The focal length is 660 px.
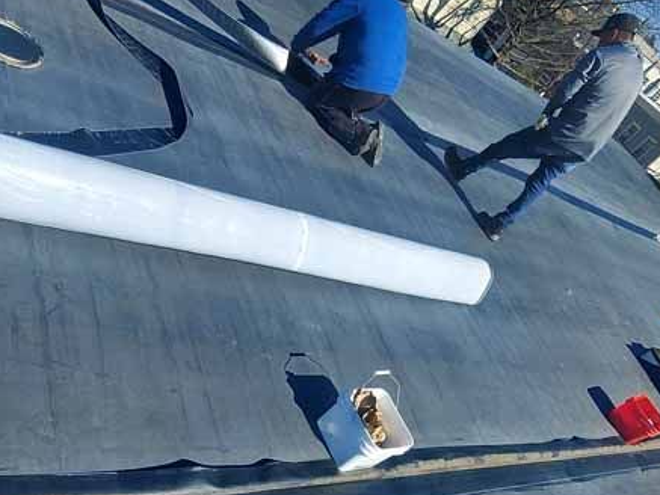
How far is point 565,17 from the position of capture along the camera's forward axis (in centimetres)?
2887

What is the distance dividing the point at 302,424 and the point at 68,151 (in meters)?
1.70

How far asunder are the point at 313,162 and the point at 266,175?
668mm

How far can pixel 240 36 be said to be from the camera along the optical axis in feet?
18.6

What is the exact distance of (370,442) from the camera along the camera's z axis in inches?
115

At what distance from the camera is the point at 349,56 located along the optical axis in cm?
547

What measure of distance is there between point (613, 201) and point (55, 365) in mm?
9683

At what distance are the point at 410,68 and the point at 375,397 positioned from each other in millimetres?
6441

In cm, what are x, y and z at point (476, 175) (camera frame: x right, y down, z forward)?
(141, -67, 726)

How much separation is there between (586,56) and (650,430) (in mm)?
3108

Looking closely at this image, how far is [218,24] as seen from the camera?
568 cm

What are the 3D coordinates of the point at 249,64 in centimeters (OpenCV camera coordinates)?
(-71, -145, 552)

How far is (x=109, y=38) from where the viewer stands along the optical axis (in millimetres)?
4330

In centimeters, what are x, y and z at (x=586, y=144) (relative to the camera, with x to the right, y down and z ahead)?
(212, -82, 629)

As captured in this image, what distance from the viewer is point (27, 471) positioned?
6.52 feet

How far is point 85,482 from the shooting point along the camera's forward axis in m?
2.11

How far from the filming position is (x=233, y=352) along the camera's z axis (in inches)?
121
